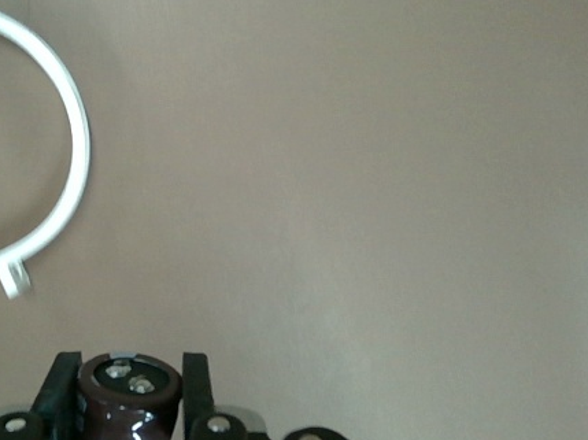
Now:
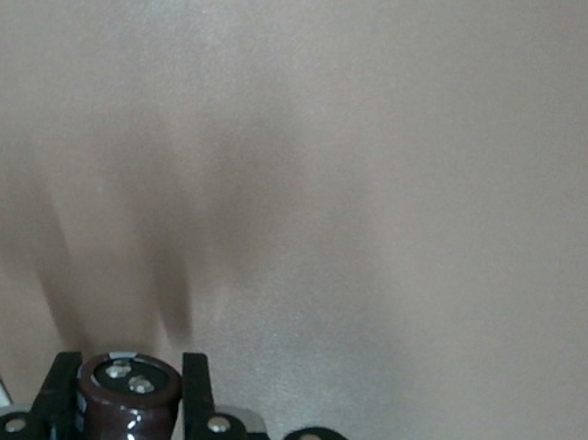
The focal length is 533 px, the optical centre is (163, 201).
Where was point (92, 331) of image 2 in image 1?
[102, 13]
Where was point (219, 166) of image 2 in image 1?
out of view
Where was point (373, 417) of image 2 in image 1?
[267, 30]
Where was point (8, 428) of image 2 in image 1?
on the gripper
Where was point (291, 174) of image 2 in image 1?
out of view
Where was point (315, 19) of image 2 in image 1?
out of view
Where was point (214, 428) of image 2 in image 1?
on the gripper
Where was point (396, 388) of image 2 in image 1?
[275, 9]
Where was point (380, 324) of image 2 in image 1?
out of view
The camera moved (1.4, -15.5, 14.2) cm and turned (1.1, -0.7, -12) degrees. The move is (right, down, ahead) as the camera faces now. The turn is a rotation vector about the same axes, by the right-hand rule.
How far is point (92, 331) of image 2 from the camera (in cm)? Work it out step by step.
Match in image 1: (102, 13)
Lens distortion: small
Without the rotation = (102, 13) rotated by (-1.1, 0.7, 12) degrees = (148, 17)
Parallax in y = 17 − 331 = -314 px
Pixels from centre = 17 − 201 = -184 px
Depth = (focal length × move down − pixels from centre × move ahead) ÷ parallax = (533 × (-15.5) − (-184) × 14.2) ÷ (-314) = (-8261.5 − (-2612.8)) ÷ (-314) = -5648.7 ÷ (-314) = 18.0 cm
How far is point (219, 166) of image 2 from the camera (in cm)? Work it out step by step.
Match in image 1: out of view, so can't triangulate
Depth ≈ 16.6 cm
